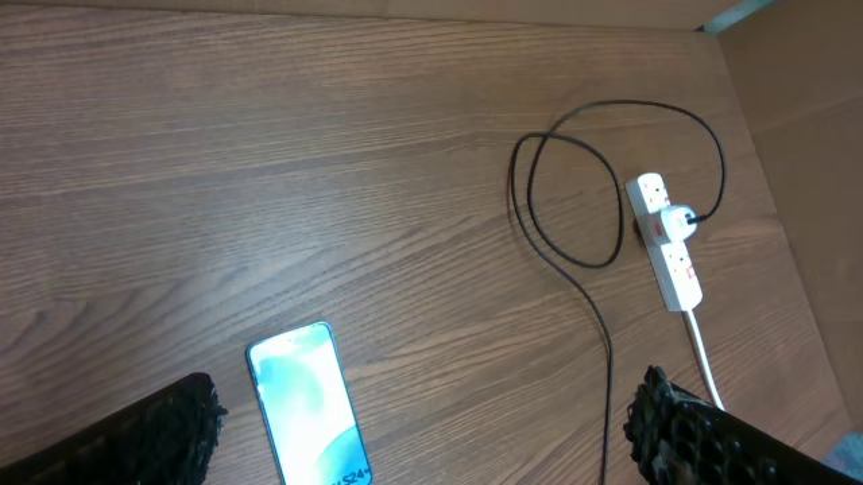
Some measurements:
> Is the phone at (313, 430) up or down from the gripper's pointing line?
down
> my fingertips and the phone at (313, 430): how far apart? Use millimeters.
343 mm
